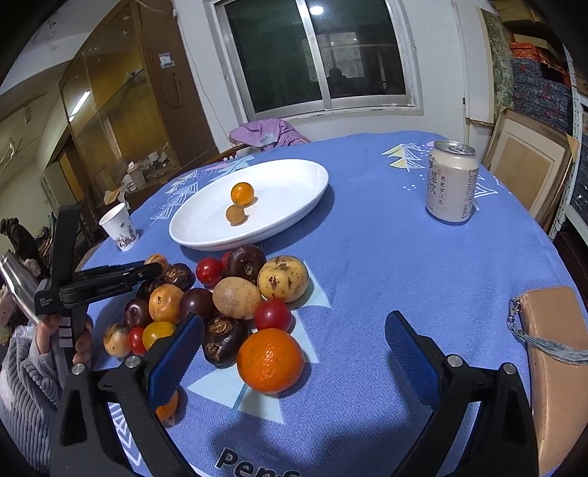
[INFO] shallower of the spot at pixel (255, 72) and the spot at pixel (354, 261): The spot at pixel (354, 261)
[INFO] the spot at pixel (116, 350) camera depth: 16.7 cm
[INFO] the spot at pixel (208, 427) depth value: 12.3 cm
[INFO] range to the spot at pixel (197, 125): 121.8 cm
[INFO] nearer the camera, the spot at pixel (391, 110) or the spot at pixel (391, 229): The spot at pixel (391, 229)
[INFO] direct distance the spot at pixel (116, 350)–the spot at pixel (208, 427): 13.5 cm
